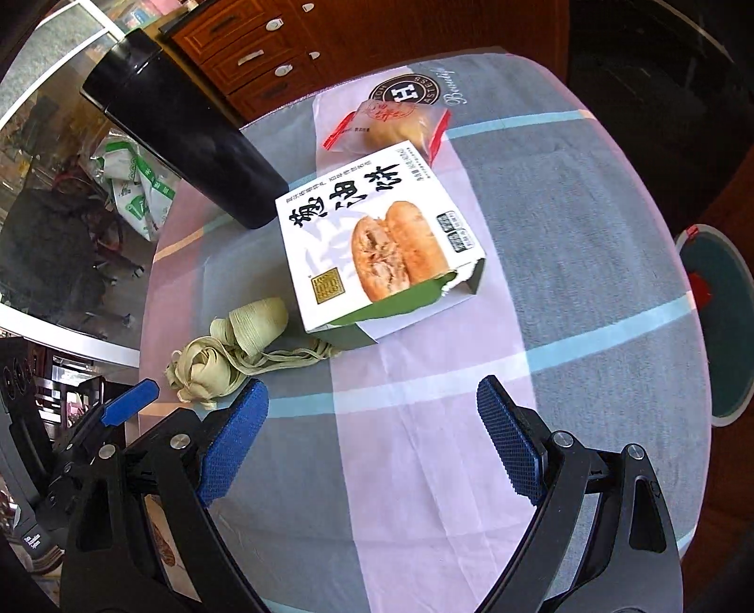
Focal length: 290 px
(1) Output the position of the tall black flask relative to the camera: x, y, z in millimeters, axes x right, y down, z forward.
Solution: (-139, -122, 160)
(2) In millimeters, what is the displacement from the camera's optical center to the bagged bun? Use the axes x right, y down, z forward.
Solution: (17, -155, 210)
